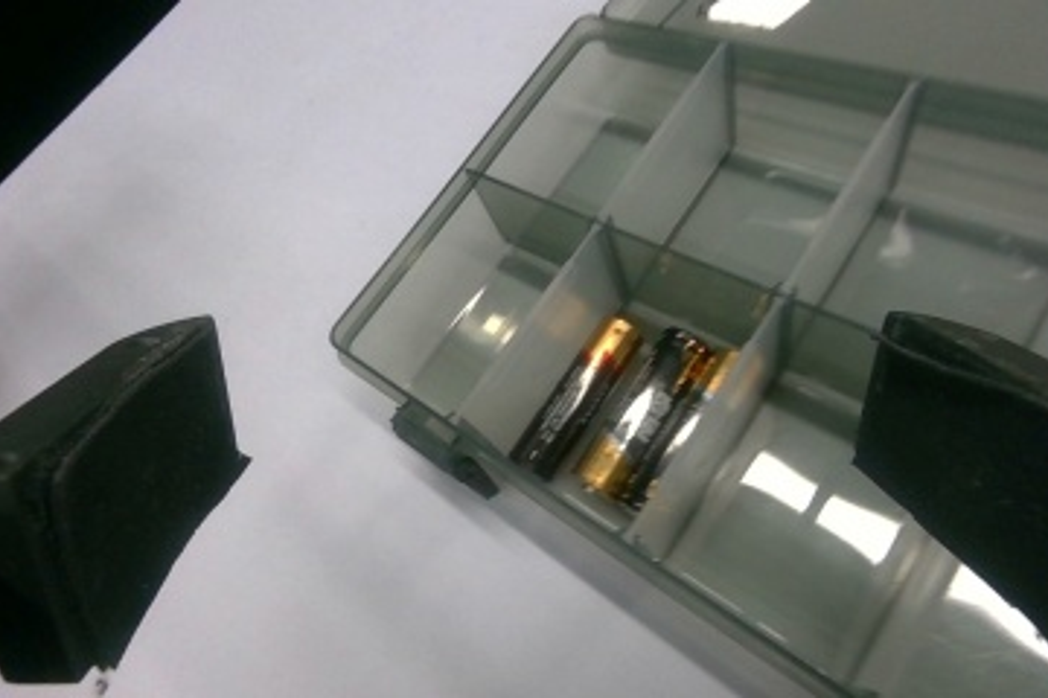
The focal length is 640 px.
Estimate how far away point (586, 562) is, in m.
0.17
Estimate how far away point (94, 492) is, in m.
0.06
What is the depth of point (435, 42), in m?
0.28
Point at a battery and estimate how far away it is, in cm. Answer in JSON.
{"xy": [679, 356], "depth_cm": 17.6}
